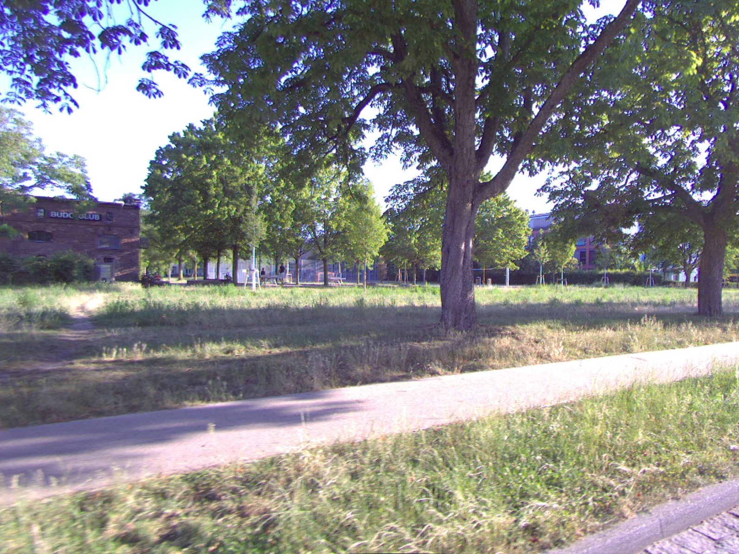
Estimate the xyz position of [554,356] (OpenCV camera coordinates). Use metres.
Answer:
(3.17, 1.30, 7.57)

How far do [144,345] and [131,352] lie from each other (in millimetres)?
691

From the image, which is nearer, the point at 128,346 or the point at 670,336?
the point at 128,346

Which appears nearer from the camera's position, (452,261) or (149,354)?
(149,354)

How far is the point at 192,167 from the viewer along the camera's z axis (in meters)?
30.5

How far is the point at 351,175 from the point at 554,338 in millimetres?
6862

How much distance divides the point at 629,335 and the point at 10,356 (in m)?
10.6

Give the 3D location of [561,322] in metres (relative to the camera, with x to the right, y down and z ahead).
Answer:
(4.42, 1.00, 10.19)

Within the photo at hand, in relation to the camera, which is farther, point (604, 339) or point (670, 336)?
point (670, 336)

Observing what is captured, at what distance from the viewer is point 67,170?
33.8 m

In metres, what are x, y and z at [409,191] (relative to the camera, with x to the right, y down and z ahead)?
(1.23, -2.47, 13.66)

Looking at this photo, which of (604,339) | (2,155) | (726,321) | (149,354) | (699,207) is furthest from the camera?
(2,155)

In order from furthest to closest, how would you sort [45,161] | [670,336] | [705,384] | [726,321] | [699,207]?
[45,161], [699,207], [726,321], [670,336], [705,384]

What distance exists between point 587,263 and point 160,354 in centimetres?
7880

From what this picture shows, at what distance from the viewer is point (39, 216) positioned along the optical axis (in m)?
37.8

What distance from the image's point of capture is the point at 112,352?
6811 millimetres

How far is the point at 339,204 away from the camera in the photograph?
31482mm

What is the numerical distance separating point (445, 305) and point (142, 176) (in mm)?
30003

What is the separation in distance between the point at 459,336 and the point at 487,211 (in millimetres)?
32467

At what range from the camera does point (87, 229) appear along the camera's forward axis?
129 ft

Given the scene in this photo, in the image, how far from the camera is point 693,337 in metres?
9.83

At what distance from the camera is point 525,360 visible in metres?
7.26

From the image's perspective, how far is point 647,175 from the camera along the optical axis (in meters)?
13.5
